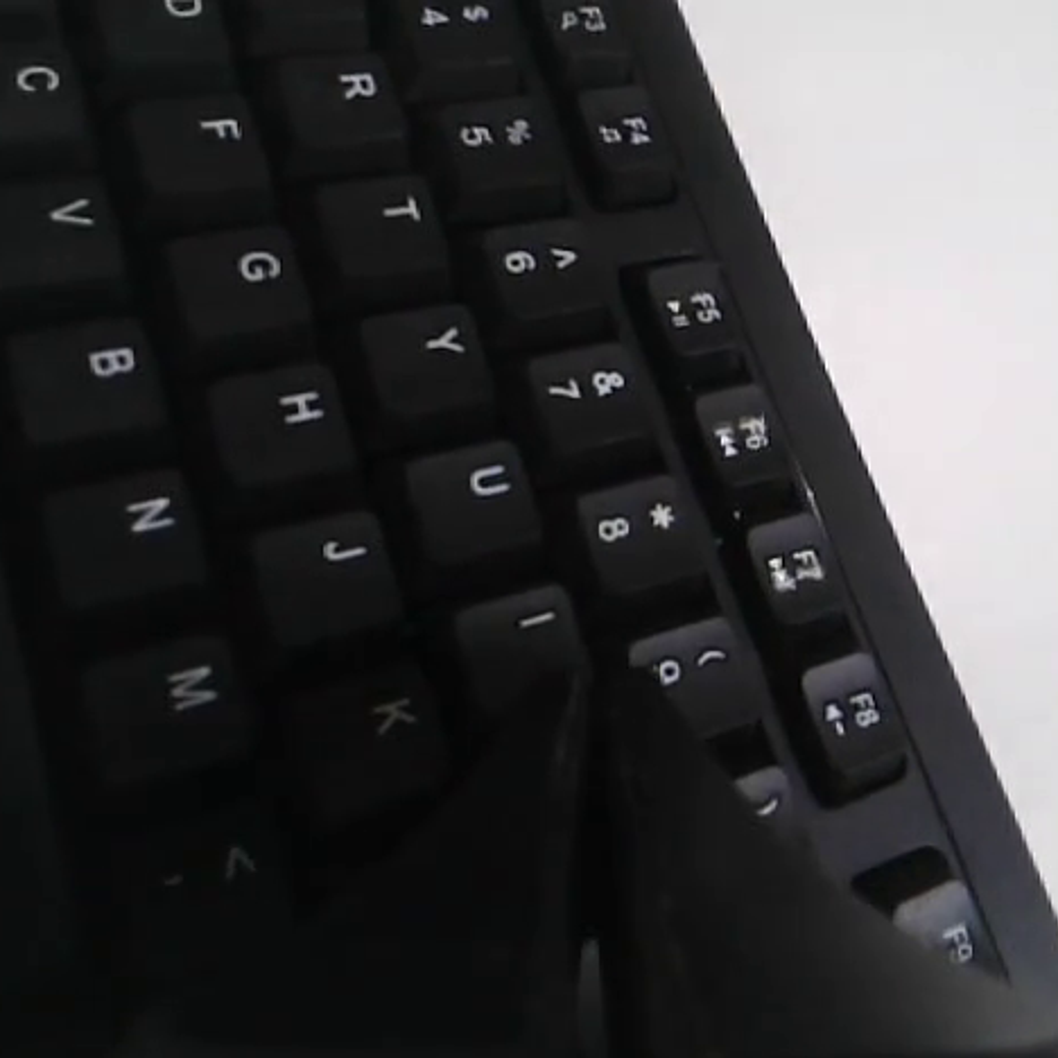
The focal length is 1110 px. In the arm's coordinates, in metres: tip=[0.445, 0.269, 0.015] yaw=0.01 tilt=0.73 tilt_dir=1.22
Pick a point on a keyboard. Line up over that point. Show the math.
Keyboard: pixel (347, 378)
Where the gripper would land: (573, 812)
Error right in the image ≈ -0.029 m
Error up in the image ≈ 0.051 m
Image right, in the arm's axes = (cos(yaw), sin(yaw)) = (cos(0.01), sin(0.01)) = (1.000, 0.010)
Image up, in the arm's axes = (-sin(yaw), cos(yaw)) = (-0.010, 1.000)
Move = error right × image right + error up × image up = -0.029 × (1.000, 0.010) + 0.051 × (-0.010, 1.000) = (-0.030, 0.051) m
New position = tip + move = (0.445, 0.269) + (-0.030, 0.051) = (0.415, 0.320) m
Length of the move = √((-0.030)² + 0.051²) = 0.059 m
Lined up already (within 0.02 m)? 0.059 ≥ 0.02, so no
